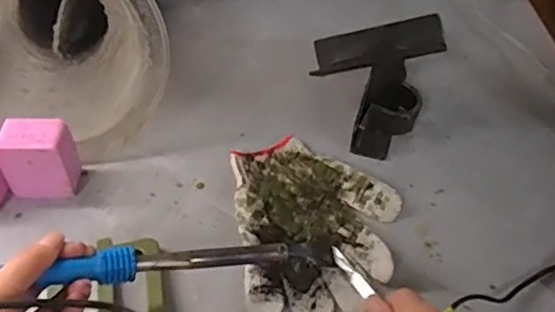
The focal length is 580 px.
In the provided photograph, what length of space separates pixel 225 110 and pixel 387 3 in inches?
11.36

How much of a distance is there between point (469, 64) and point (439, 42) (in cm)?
14.2

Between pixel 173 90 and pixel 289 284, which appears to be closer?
pixel 289 284

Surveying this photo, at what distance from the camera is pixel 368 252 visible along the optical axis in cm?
51.6

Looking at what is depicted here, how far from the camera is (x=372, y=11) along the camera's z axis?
0.762 metres

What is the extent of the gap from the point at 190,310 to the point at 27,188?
19.8 centimetres

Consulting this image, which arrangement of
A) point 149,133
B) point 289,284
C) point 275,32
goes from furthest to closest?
point 275,32 > point 149,133 > point 289,284

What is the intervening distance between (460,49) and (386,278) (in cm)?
33.8

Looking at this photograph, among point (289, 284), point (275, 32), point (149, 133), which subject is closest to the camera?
point (289, 284)

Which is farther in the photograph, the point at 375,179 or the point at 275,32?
the point at 275,32

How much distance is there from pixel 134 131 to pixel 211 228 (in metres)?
0.123

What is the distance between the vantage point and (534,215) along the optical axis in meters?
0.556

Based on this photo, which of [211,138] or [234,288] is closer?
[234,288]

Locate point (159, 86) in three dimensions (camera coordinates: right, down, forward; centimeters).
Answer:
(-11.0, -6.6, 55.6)

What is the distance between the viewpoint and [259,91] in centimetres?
67.1

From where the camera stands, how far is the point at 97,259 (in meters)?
0.428

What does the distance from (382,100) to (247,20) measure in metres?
0.239

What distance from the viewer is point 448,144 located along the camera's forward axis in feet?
2.018

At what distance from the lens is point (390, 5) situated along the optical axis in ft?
2.522

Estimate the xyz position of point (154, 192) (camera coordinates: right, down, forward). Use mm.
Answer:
(-116, 35, 565)

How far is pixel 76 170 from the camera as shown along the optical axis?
57.2cm

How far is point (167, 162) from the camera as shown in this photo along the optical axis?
1.938 feet

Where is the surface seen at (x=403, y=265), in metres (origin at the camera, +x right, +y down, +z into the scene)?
(0.114, 0.098, 0.521)
